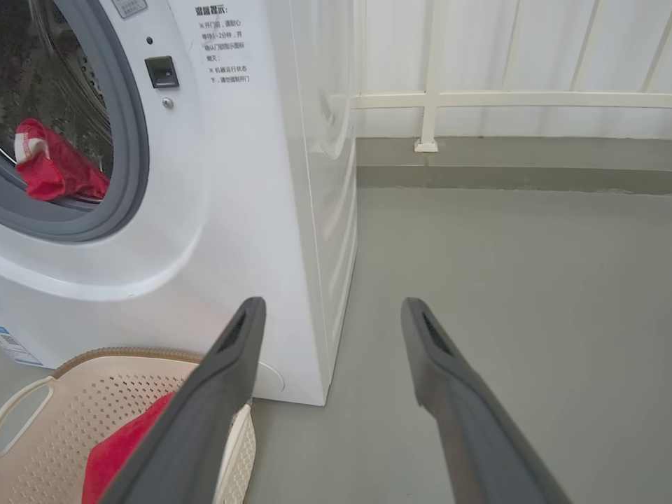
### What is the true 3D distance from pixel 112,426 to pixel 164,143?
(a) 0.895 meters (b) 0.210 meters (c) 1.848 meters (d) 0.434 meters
(d) 0.434 meters

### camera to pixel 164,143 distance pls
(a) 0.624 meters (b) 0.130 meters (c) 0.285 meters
(c) 0.285 meters

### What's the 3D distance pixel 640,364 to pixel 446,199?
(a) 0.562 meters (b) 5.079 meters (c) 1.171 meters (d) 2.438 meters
(a) 0.562 meters

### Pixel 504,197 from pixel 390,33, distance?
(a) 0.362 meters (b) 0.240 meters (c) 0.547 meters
(c) 0.547 meters

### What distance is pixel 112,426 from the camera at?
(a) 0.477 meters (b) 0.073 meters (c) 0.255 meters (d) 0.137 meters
(a) 0.477 meters

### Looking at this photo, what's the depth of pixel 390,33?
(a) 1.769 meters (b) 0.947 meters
(b) 0.947 meters

